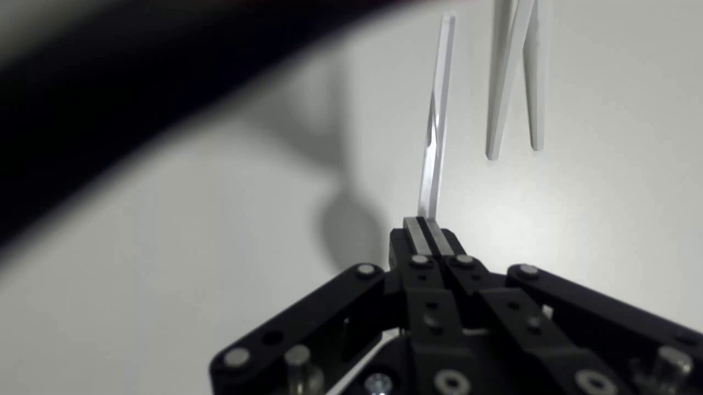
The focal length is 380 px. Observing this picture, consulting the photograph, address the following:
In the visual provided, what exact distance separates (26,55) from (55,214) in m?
0.077

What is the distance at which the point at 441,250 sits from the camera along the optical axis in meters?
0.136

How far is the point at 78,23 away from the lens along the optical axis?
165 mm

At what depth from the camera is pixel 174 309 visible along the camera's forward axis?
0.220m

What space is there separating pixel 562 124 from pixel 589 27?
5.0cm

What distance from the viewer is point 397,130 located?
19.8 centimetres

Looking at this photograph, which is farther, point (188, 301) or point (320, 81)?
point (188, 301)

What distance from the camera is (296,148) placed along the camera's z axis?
0.195 m

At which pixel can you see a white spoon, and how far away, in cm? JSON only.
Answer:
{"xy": [438, 118], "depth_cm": 19.8}

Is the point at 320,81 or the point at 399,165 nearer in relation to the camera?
the point at 320,81

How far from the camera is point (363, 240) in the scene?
21.9 cm

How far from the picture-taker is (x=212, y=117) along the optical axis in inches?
7.28

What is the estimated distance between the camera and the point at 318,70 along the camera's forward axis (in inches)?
7.20

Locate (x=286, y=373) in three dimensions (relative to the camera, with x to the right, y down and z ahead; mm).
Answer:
(-13, 40, 85)

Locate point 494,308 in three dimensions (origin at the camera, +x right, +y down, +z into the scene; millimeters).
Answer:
(38, 28, 95)

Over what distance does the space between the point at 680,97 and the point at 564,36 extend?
0.083 metres

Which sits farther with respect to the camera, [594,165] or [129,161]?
[594,165]

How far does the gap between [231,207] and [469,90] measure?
0.140 m
